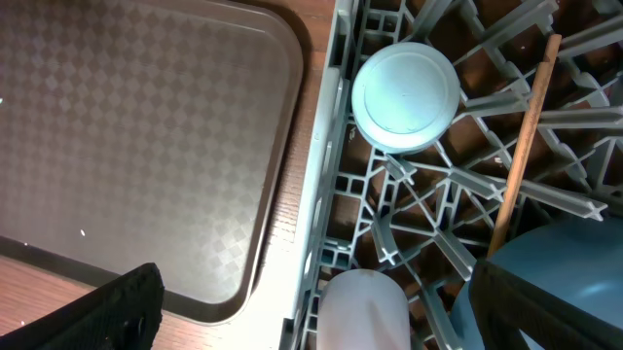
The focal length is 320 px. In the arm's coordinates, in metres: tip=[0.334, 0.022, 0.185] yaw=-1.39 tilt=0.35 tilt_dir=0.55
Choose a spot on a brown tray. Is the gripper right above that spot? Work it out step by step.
Brown tray: pixel (150, 86)
Spot straight below the gripper: (336, 193)
Offset right in the picture: about -0.178 m
Offset up in the picture: about 0.095 m
Picture right, in the arm's axes = (cos(yaw), sin(yaw)) = (cos(-1.39), sin(-1.39)) = (0.180, -0.984)
Picture up, in the arm's axes = (-sin(yaw), cos(yaw)) = (0.984, 0.180)
Move = offset right * picture right + offset up * picture up = -0.178 * (0.180, -0.984) + 0.095 * (0.984, 0.180) = (0.061, 0.192) m
Target = tip + move = (0.334, 0.022) + (0.061, 0.192) = (0.395, 0.214) m
Length of the move = sqrt(0.061^2 + 0.192^2) = 0.201 m
Lined up (within 0.02 m)? 0.201 >= 0.02, so no
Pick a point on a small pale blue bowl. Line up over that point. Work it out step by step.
Small pale blue bowl: pixel (407, 87)
Spot straight below the gripper: (336, 193)
Offset right in the picture: about 0.041 m
Offset up in the picture: about 0.073 m
Picture right, in the arm's axes = (cos(yaw), sin(yaw)) = (cos(-1.39), sin(-1.39)) = (0.180, -0.984)
Picture up, in the arm's axes = (-sin(yaw), cos(yaw)) = (0.984, 0.180)
Move = offset right * picture right + offset up * picture up = 0.041 * (0.180, -0.984) + 0.073 * (0.984, 0.180) = (0.079, -0.027) m
Target = tip + move = (0.334, 0.022) + (0.079, -0.027) = (0.413, -0.005) m
Length of the move = sqrt(0.079^2 + (-0.027)^2) = 0.083 m
Already lined up (within 0.02 m)? 0.083 >= 0.02, so no
